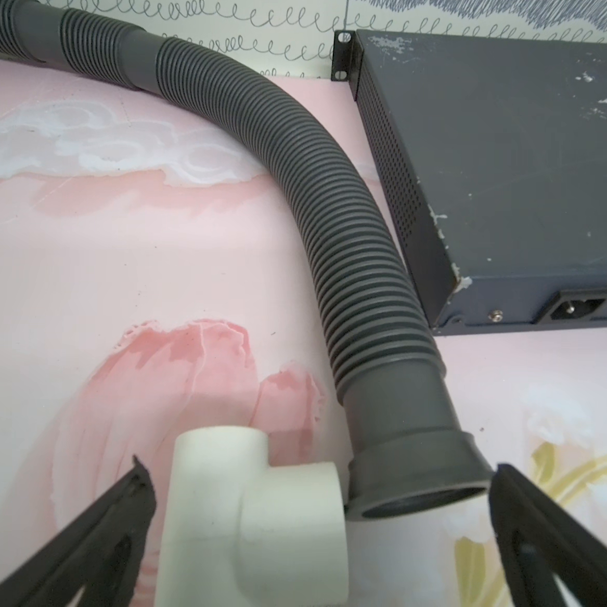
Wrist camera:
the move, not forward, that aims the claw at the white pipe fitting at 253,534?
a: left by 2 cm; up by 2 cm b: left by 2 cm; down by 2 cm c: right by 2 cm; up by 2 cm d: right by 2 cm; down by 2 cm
b
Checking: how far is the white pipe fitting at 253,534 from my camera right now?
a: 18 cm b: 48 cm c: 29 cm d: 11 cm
d
